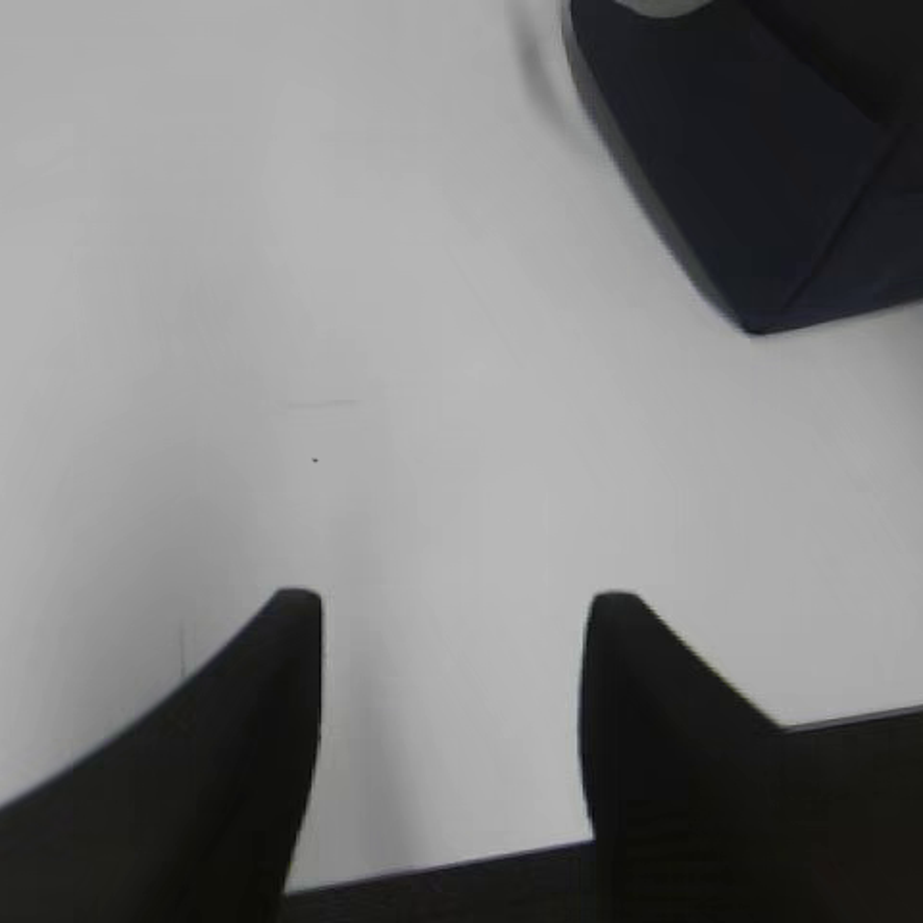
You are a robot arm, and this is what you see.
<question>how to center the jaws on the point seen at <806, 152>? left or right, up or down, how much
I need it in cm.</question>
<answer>right by 13.2 centimetres, up by 4.2 centimetres</answer>
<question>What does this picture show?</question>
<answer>Two dark gripper fingers reach over a mostly bare, pale surface, with a dark, angular object in the upper right corner.</answer>
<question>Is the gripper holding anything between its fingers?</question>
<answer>No, nothing.</answer>
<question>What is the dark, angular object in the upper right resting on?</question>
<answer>It appears to be resting on the pale, smooth surface.</answer>
